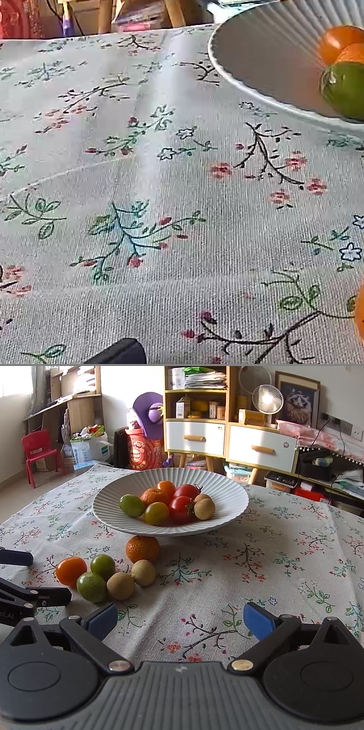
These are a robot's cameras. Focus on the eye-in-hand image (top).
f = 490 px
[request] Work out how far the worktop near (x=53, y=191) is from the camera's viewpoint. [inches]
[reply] Looking through the camera, the worktop near (x=53, y=191) is about 9.3 inches away.
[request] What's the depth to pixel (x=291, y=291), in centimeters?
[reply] The estimated depth of pixel (x=291, y=291) from the camera is 16.8 centimeters.
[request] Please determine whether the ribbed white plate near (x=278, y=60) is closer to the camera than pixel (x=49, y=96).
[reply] yes
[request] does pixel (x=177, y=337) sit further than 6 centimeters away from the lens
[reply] yes
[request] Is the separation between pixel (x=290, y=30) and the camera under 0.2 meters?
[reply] no
